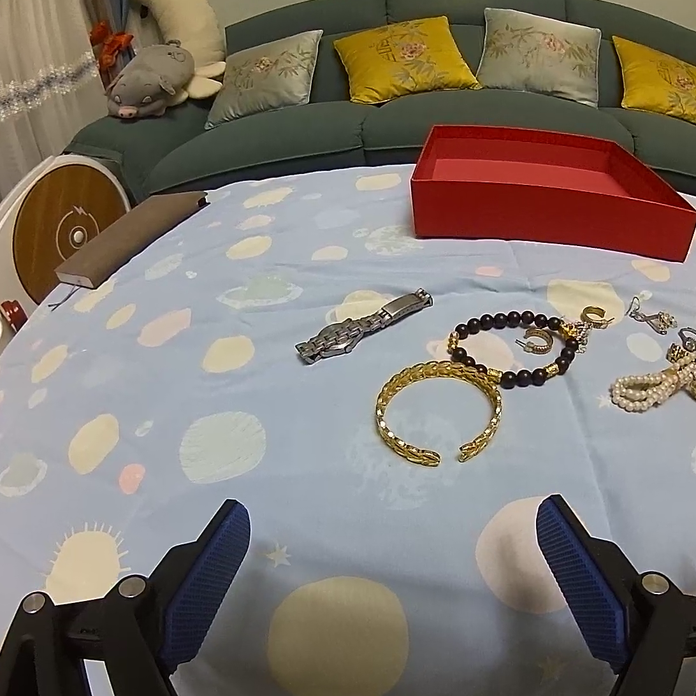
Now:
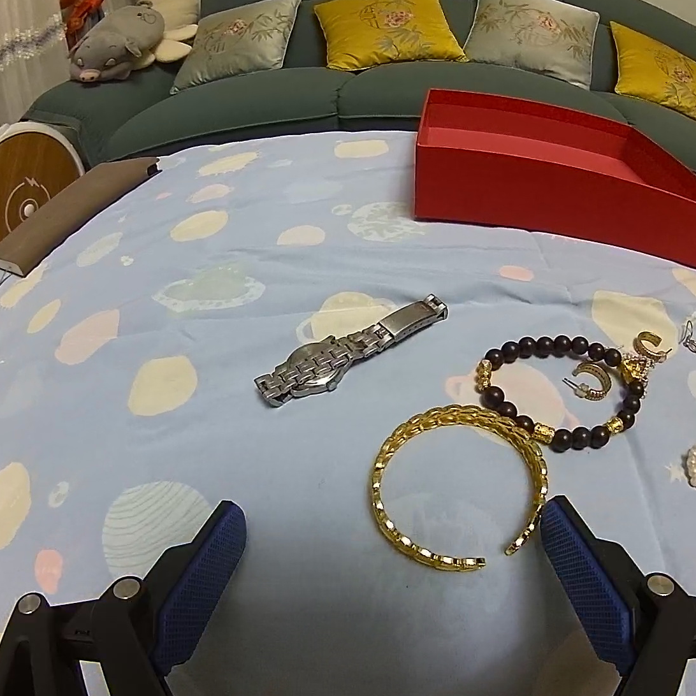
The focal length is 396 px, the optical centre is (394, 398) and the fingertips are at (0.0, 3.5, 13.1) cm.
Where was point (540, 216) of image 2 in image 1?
[516, 228]
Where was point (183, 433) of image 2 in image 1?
[243, 383]
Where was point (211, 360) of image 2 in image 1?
[264, 337]
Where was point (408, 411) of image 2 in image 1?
[400, 364]
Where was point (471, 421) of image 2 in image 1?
[446, 373]
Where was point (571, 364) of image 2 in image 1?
[522, 331]
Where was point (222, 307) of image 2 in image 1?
[271, 304]
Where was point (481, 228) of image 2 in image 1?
[467, 241]
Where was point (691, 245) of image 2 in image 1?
[652, 240]
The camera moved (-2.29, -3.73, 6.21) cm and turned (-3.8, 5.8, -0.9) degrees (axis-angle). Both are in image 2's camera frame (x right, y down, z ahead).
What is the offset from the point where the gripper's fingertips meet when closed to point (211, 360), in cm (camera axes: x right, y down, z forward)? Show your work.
Match in image 1: (264, 337)
Lens distortion: large, but it mostly cancels out here
Without the rotation = (264, 337) rotated by (3.8, -5.8, 0.9) degrees = (217, 304)
Disparity in y = 304 - 360 = -56 px
Pixels from centre = 304 - 398 = -94 px
Depth = (focal length * move down - pixels from centre * move ahead) / disparity = (396 * (-3.73) - (-94) * 6.21) / (-56) = (-1477.08 - (-583.74)) / (-56) = -893.34 / (-56) = 16.0 cm
Right of the camera ≈ -8.0 cm
Down from the camera ≈ -1.7 cm
From the fingertips = (right, down, depth) - fingertips = (-8.0, -1.7, 16.0) - (0.0, 3.5, 13.1) = (-8.0, -5.2, 2.9) cm
Between the fingers? no
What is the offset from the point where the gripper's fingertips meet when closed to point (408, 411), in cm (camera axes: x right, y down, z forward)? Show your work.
Match in image 1: (400, 364)
Lens distortion: small
Without the rotation = (400, 364) rotated by (3.8, -5.8, 0.9) degrees = (360, 337)
Disparity in y = 337 - 411 = -74 px
Pixels from centre = 337 - 398 = -61 px
Depth = (focal length * move down - pixels from centre * move ahead) / disparity = (396 * (-3.73) - (-61) * 6.21) / (-74) = (-1477.08 - (-378.81)) / (-74) = -1098.27 / (-74) = 14.8 cm
Right of the camera = (x - centre x) * depth / focal length = (408 - 394) * 14.8 / 396 = 0.5 cm
Down from the camera = (y - centre y) * depth / focal length = (411 - 398) * 14.8 / 396 = 0.5 cm
From the fingertips = (right, down, depth) - fingertips = (0.5, 0.5, 14.8) - (0.0, 3.5, 13.1) = (0.5, -3.0, 1.7) cm
Between the fingers? no
